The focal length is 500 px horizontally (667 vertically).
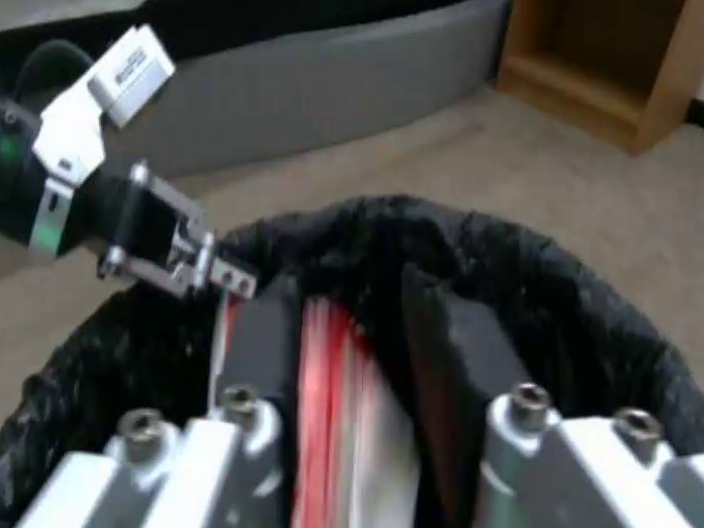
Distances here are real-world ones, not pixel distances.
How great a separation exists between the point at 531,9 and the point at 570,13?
0.21 m

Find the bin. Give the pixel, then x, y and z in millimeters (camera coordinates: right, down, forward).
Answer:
(534, 282), at (81, 7, 227)

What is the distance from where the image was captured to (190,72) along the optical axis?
0.88 metres

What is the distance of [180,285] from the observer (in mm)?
248

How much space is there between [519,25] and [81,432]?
1.43 metres

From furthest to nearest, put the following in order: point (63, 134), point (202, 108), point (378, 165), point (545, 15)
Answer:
1. point (545, 15)
2. point (378, 165)
3. point (202, 108)
4. point (63, 134)

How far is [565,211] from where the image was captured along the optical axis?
1.04 m

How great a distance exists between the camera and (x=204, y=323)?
11.12 inches

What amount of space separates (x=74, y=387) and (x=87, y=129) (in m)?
0.10

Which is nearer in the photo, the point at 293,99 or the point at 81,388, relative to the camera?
the point at 81,388

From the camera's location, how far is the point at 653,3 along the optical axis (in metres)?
1.38

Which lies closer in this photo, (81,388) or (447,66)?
(81,388)

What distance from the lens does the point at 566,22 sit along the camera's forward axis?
155.8cm

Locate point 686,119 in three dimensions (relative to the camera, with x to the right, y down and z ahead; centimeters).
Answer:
(90.3, -29.0, 142.9)

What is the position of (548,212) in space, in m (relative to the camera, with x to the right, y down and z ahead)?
(0.392, -0.075, 1.029)

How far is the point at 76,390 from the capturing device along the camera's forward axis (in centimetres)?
22.9

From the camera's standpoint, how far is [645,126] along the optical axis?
122.5 centimetres

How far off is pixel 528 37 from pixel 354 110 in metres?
0.63
